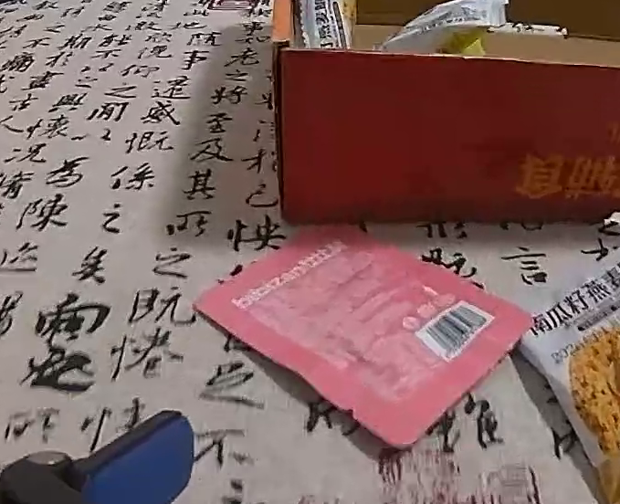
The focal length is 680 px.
orange cardboard box pixel: x=601, y=139
pink packet pixel: x=363, y=330
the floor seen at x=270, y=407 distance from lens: Not in this picture.
